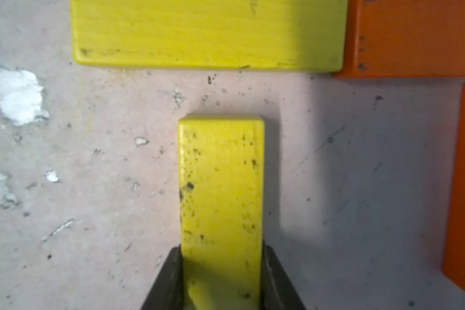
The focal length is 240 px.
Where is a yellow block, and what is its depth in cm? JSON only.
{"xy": [155, 14], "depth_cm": 7.6}
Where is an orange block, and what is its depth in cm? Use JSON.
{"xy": [416, 32], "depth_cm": 8.6}
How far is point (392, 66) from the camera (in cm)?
8.7
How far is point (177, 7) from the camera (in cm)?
7.7
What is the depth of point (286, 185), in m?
0.104
